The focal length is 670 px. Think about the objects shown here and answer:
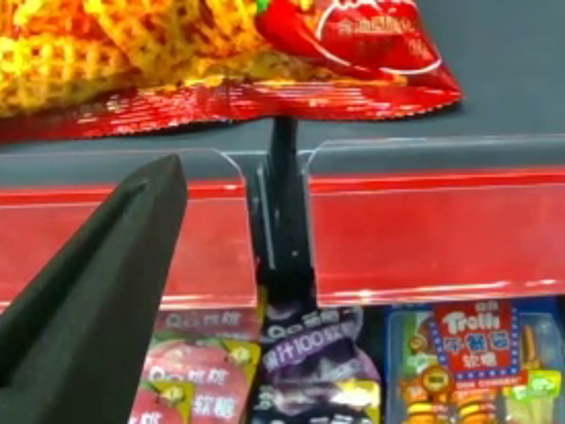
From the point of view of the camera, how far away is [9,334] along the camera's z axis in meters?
0.088

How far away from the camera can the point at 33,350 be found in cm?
8.7

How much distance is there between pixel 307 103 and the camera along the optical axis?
0.735ft

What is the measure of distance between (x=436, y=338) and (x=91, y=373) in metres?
0.537

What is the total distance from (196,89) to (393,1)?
0.071 m

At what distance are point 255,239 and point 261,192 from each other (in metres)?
0.017

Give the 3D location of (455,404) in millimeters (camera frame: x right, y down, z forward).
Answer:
(145, 162, 550)

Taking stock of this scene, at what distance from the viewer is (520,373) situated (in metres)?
0.556

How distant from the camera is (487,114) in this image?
0.702ft

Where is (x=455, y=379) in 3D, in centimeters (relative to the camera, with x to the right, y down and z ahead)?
(14.9, 14.6, 56.6)

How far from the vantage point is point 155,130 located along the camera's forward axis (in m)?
0.236

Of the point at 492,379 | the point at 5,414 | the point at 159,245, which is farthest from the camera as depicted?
the point at 492,379

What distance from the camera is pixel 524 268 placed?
208 millimetres

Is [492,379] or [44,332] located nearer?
[44,332]

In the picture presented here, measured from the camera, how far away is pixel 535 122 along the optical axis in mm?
208

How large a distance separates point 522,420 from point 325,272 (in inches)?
15.26

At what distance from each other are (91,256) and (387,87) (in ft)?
0.457

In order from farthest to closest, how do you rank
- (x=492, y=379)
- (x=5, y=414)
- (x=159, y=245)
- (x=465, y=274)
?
1. (x=492, y=379)
2. (x=465, y=274)
3. (x=159, y=245)
4. (x=5, y=414)

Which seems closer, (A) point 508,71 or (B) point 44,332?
(B) point 44,332

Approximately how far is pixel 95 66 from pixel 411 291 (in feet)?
0.397

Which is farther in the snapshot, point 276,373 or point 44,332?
point 276,373

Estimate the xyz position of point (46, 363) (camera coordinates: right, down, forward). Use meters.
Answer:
(-0.027, 0.018, 0.084)

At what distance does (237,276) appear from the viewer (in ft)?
0.757
